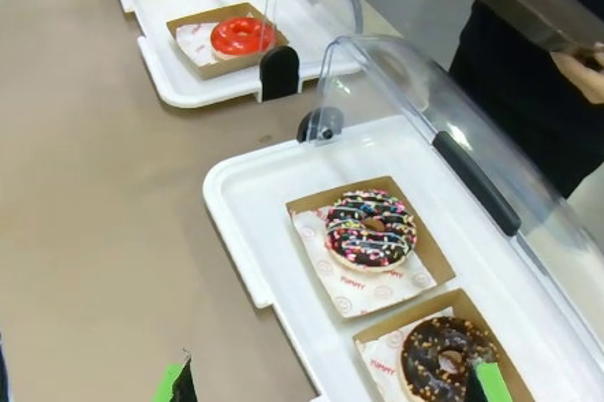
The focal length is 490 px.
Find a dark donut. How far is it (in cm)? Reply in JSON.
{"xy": [466, 343], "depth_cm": 44.0}
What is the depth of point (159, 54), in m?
0.65
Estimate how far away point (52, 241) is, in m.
0.48
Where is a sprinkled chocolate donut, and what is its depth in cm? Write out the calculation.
Pixel: (369, 226)
Edge pixels: (327, 230), (416, 230)
Span in pixels = 416 - 327 = 89 px
Actual span ≈ 9.1 cm
Distance = focal length × actual span / span in pixels = 490 × 9.1 / 89 = 50.1 cm
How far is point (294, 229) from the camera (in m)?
0.51
